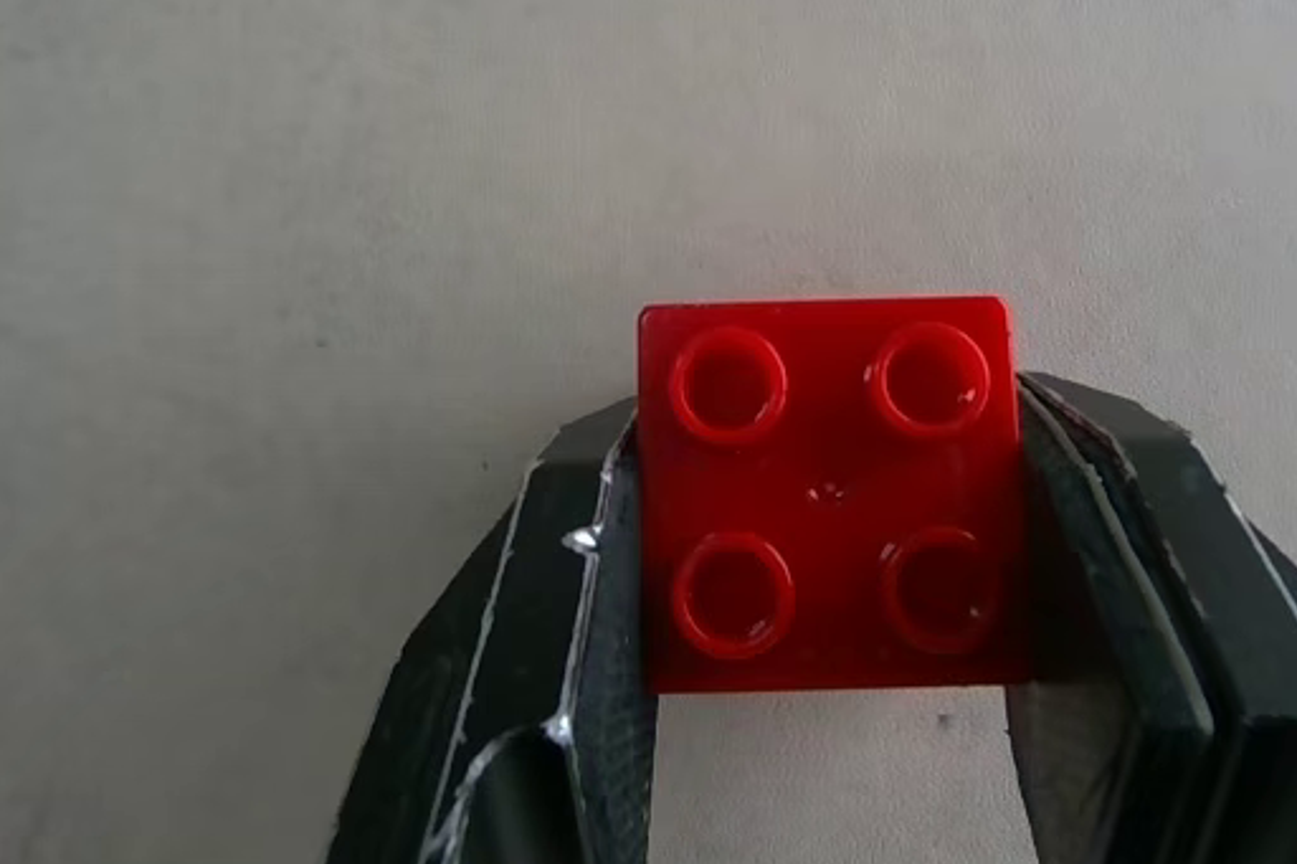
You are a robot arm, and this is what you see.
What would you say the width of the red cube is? 3.0 centimeters
